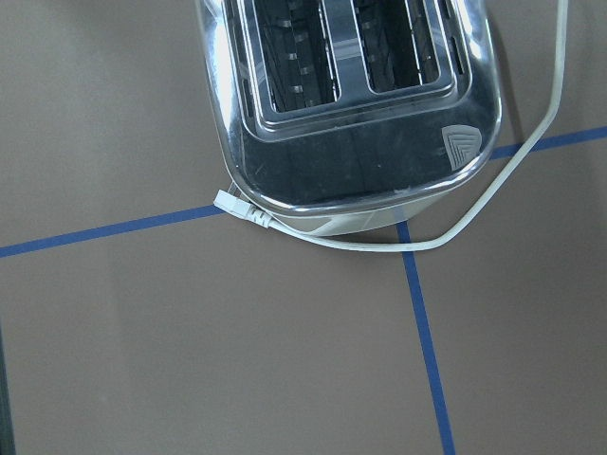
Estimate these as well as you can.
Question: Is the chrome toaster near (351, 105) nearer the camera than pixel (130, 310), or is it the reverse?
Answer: The chrome toaster near (351, 105) is the nearer one.

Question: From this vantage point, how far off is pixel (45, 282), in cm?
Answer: About 42.0 cm from the camera.

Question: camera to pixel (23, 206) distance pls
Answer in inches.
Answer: Pixel (23, 206) sits about 16.9 in away.

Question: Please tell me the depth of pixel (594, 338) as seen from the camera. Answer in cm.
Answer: 37.8 cm.

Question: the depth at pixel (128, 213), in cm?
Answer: I'd say 42.0 cm.

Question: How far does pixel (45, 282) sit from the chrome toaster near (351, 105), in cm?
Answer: approx 35.3 cm

